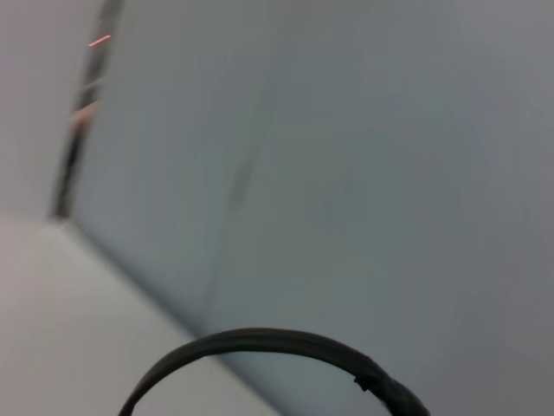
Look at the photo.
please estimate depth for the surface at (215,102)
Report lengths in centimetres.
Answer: Approximately 59.6 centimetres.
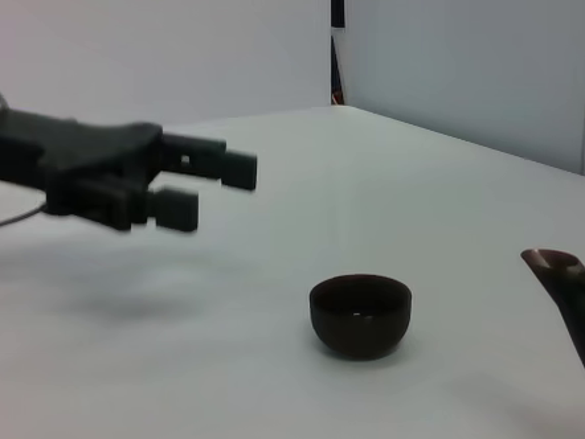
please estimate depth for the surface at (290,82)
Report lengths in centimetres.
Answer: Approximately 95.3 centimetres.
